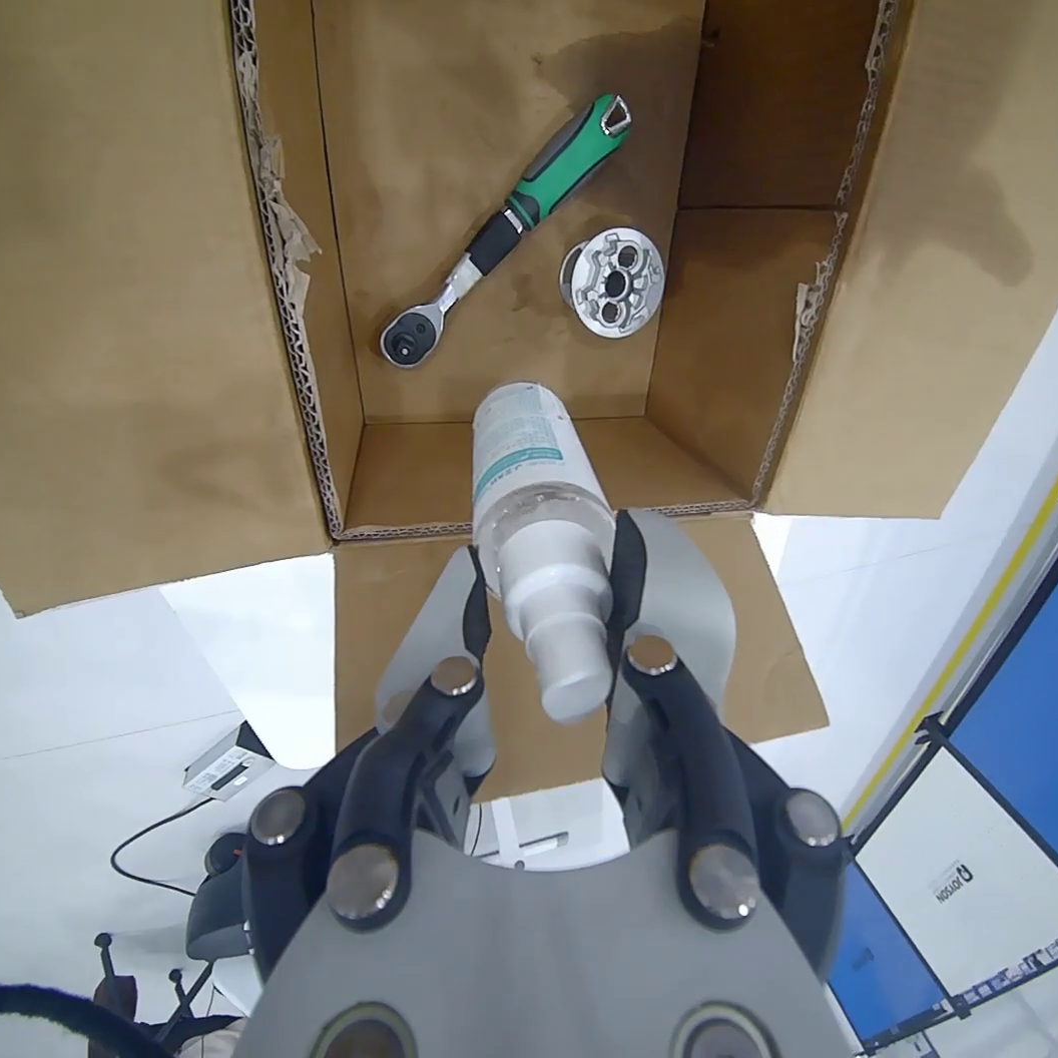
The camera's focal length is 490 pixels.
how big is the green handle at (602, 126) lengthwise 9.1 centimeters.
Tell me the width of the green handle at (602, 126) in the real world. 2.8 centimeters.
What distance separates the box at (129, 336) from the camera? 14.6 centimeters.
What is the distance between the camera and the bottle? 11.6 centimeters.
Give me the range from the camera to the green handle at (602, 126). 26.4 centimeters.
